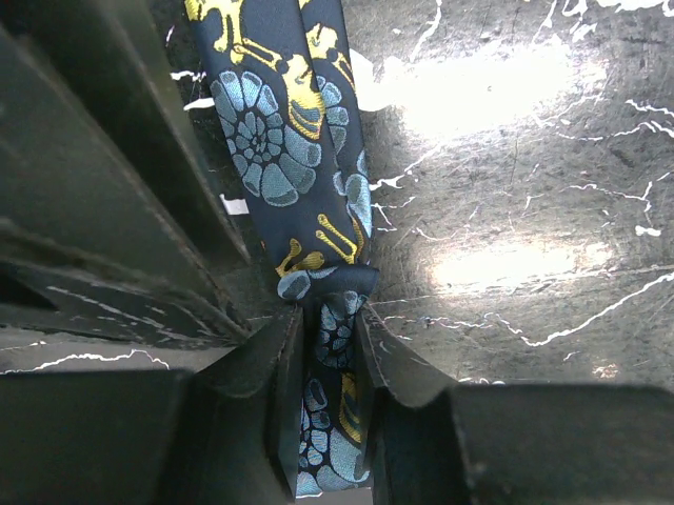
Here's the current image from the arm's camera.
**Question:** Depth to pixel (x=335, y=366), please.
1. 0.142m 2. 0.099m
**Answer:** 1. 0.142m

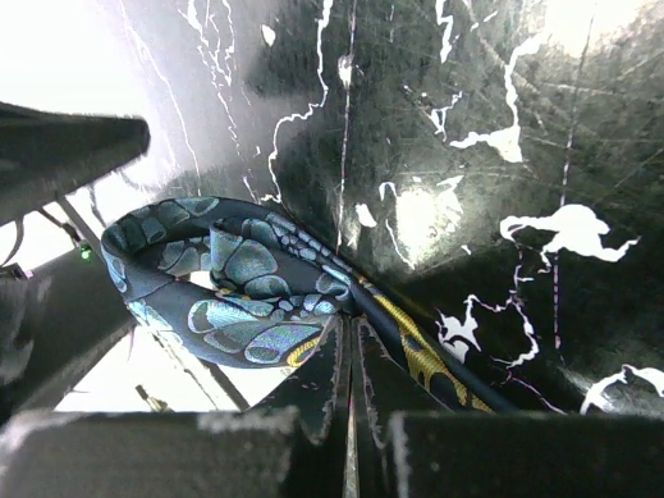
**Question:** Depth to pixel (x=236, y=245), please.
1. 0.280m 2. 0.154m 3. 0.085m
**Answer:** 2. 0.154m

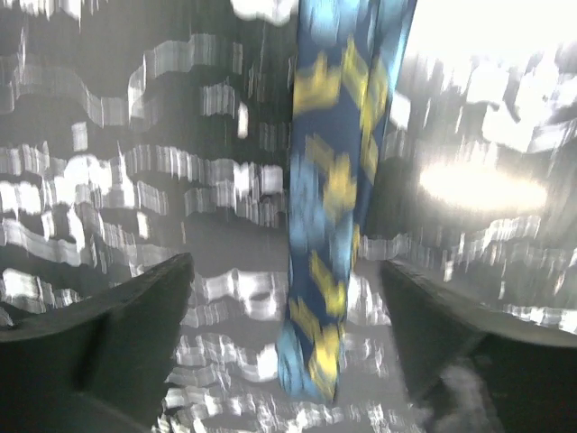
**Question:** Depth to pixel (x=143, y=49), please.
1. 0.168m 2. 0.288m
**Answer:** 1. 0.168m

